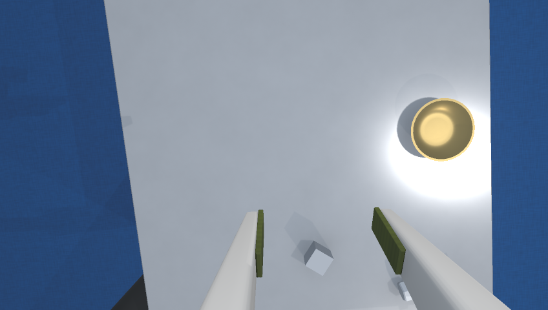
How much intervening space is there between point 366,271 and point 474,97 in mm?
293

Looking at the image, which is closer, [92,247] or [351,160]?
[351,160]

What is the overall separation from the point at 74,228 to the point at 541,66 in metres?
2.214

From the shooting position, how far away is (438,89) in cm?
41.1

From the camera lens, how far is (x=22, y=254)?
1.410 m

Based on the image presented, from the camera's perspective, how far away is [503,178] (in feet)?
4.331

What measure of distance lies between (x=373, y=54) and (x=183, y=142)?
296 millimetres

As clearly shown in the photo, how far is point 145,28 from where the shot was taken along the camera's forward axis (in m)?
0.411

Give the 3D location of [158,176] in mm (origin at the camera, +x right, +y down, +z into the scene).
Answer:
(-170, 32, 433)

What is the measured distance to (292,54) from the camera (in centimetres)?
41.0

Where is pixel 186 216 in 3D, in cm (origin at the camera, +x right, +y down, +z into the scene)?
(-13.0, 9.2, 43.9)

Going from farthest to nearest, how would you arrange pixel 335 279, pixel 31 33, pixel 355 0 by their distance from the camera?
pixel 31 33
pixel 335 279
pixel 355 0

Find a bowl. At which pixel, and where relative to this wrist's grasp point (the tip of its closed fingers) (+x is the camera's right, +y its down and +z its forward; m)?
(442,129), offset (0.221, -0.059, 0.305)

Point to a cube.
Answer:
[318, 258]

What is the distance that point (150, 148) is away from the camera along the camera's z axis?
0.429 m

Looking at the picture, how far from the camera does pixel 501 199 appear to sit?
1331 mm

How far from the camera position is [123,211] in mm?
1376

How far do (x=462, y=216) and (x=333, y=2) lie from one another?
35.6 centimetres
